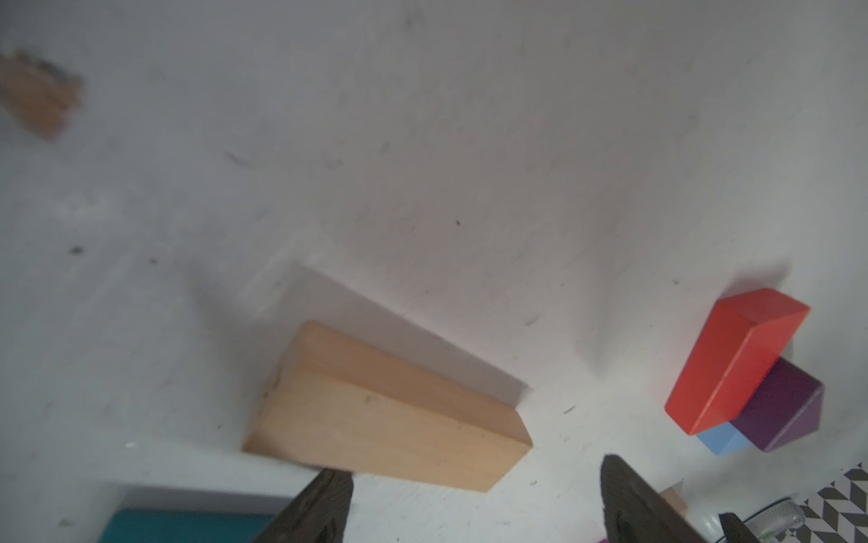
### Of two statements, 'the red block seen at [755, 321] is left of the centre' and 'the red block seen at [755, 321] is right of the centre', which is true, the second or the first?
The second

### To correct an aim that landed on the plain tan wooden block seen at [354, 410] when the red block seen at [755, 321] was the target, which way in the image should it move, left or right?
Right

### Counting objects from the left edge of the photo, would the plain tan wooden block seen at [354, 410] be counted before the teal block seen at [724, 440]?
Yes

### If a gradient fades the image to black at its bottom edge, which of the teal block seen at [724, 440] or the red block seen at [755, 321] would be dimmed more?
The teal block

